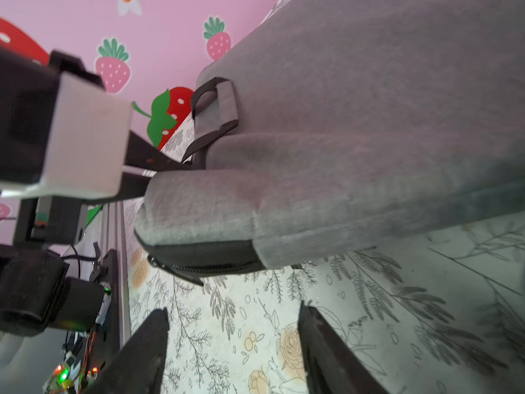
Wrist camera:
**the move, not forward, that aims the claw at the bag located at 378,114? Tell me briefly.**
Correction is 9.2 centimeters to the right and 6.2 centimeters up.

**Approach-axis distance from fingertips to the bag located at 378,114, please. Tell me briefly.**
9.2 centimeters forward.

